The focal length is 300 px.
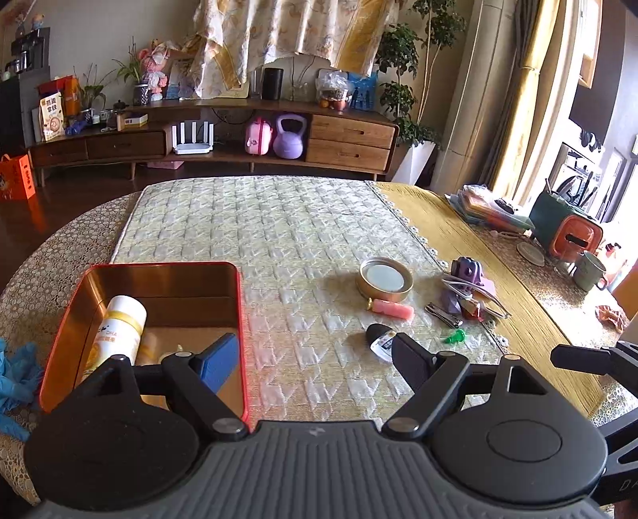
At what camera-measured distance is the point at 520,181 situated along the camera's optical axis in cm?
149.5

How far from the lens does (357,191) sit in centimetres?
65.3

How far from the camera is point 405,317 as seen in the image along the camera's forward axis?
360mm

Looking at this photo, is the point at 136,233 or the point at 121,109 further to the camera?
the point at 121,109

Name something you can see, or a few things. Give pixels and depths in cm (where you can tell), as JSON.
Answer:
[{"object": "small pale bulb", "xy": [165, 356]}, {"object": "white bottle", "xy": [120, 331], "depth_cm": 22.4}, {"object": "red tin", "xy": [160, 266], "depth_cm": 28.8}]

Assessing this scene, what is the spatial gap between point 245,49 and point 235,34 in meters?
0.122

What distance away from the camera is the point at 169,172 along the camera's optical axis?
1.670 meters

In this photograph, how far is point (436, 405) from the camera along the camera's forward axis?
6.5cm

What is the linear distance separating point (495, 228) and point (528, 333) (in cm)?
35.3

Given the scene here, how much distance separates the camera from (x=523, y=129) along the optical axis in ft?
4.259

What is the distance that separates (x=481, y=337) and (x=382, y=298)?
151 mm

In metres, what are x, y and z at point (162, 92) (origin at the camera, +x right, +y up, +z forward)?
(-0.978, 1.107, 1.481)

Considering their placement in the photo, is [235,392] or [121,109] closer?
[235,392]

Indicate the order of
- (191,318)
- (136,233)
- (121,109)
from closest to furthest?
(191,318) → (136,233) → (121,109)

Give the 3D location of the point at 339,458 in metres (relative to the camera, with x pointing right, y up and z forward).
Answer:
(0.005, -0.038, 0.050)

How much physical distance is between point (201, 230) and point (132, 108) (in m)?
1.539

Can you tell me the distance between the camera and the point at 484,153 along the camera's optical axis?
1590 millimetres

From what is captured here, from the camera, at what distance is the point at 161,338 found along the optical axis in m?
0.284
